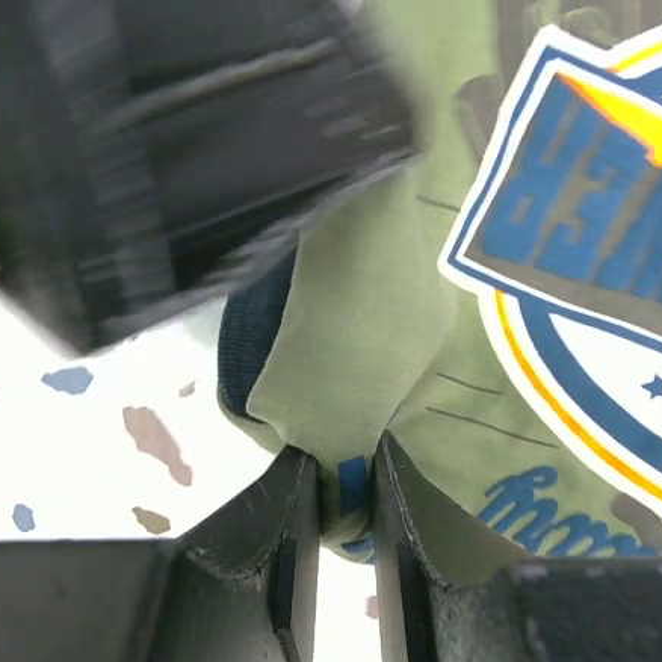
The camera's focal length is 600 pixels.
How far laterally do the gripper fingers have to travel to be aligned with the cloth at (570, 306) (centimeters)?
right 6 cm

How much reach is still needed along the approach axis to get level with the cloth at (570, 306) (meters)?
0.04 m

